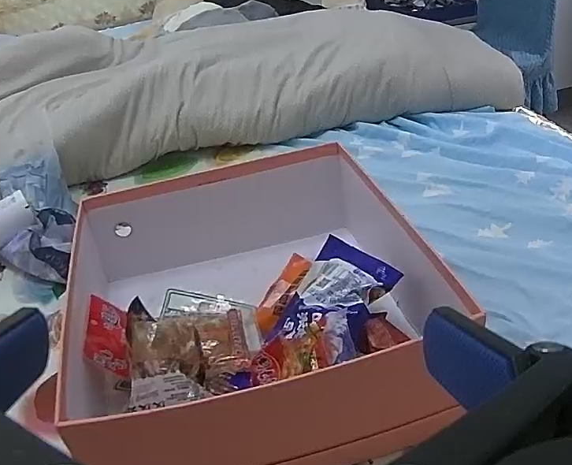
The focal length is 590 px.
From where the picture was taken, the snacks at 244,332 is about 56.3 cm away.
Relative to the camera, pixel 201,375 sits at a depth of 50.4 cm.
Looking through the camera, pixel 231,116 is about 91.6 cm away.
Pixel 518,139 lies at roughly 84.8 cm from the camera.
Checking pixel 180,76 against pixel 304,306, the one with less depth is pixel 304,306.
